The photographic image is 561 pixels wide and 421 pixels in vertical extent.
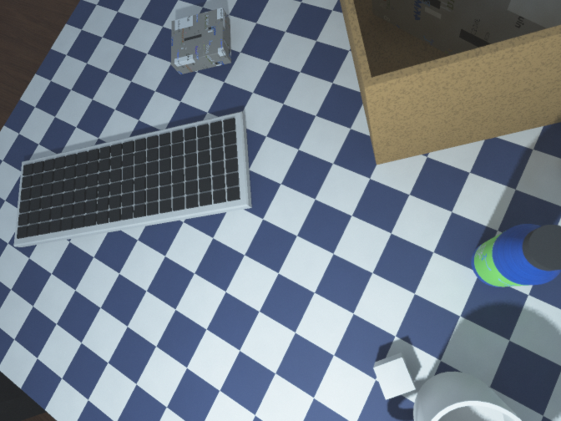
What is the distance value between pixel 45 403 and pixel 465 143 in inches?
24.02

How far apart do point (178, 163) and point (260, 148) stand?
110 millimetres

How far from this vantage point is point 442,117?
0.321 m

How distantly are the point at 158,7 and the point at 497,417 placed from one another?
2.306ft

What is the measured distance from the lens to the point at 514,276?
0.259 m

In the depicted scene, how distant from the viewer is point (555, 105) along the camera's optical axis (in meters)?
0.325

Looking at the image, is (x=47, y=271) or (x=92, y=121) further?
(x=92, y=121)

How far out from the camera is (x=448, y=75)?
10.14 inches

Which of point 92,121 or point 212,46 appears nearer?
point 212,46

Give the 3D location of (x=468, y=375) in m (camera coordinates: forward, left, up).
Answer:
(0.336, -0.185, -0.162)

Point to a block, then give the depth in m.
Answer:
[394, 376], 0.337 m

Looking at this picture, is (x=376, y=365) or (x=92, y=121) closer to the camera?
(x=376, y=365)

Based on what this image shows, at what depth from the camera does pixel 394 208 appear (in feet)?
1.314

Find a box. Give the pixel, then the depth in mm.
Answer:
(200,41), 508 mm

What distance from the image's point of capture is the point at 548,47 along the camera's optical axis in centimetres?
23.7

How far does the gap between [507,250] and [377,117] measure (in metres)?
0.150

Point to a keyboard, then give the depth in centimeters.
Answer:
(135,182), 49.8 centimeters

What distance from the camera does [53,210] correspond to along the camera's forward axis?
20.90 inches

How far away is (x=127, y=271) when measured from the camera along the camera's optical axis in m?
0.492

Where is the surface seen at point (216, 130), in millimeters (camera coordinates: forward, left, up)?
(477, 82, 105)
